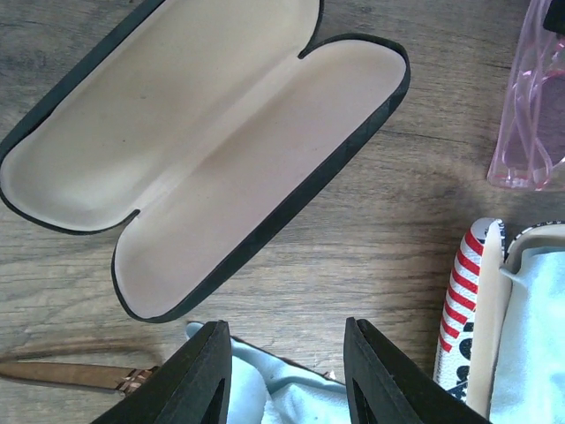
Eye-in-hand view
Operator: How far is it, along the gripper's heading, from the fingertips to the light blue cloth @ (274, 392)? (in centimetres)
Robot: 5.8 cm.
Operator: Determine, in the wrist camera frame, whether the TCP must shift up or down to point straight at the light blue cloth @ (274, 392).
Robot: Down.
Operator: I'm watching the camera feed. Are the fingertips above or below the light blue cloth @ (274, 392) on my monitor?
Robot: Above.
